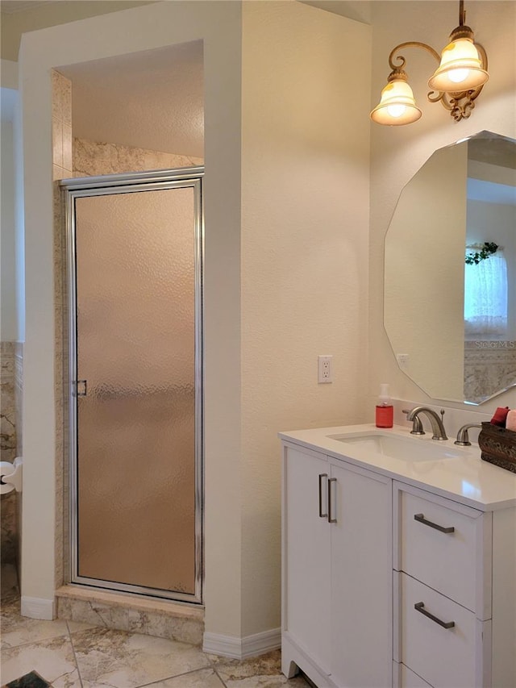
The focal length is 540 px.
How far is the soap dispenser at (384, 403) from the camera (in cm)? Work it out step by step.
Opposite edges: (384, 384), (384, 428)
True span ≈ 17.6 cm
Span in pixels = 428 − 384 = 44 px
Distance = focal length × true span ÷ span in pixels = 540 × 17.6 ÷ 44 = 216.0 cm
